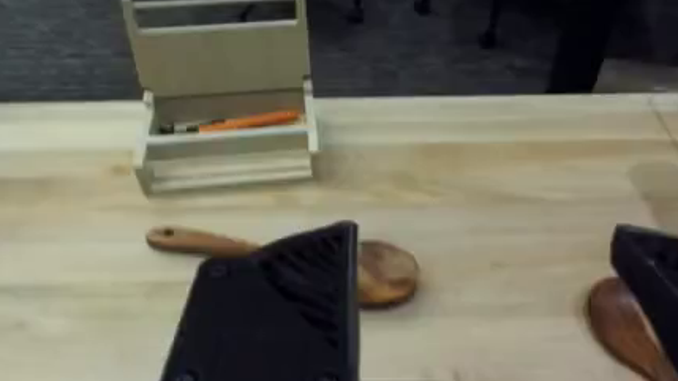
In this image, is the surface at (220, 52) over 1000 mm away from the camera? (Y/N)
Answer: N
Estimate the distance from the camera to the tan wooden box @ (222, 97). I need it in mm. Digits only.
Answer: 670
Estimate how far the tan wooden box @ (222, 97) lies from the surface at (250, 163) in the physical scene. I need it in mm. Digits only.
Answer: 108
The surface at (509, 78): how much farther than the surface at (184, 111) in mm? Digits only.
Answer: 1369
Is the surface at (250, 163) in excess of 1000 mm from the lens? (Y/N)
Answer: N
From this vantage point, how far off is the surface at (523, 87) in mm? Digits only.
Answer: 1994
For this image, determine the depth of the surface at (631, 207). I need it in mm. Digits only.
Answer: 546
